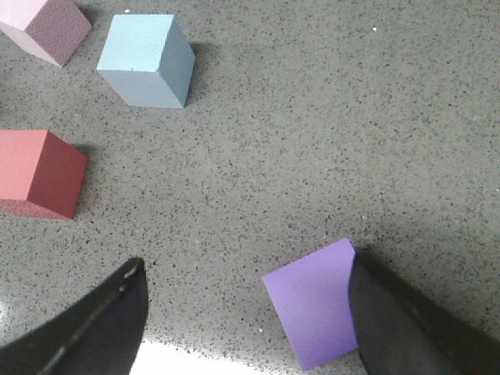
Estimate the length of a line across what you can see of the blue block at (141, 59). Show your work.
True size ≈ 8.8 cm
Edges: (100, 57), (193, 62)
Apparent size = sqrt((193 - 100)^2 + (62 - 57)^2) = 93 px
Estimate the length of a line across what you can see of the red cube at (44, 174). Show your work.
True size ≈ 7.9 cm
Edges: (44, 130), (44, 217)
Apparent size = 217 - 130 = 87 px
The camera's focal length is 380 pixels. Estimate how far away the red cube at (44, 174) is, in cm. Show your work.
Distance = focal length * true size / apparent size = 380 * 7.9 / 87 = 34.5 cm
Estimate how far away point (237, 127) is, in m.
0.360
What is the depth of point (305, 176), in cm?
33.0
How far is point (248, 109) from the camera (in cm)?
36.4
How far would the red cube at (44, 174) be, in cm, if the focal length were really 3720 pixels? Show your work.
Distance = focal length * true size / apparent size = 3720 * 7.9 / 87 = 337.8 cm
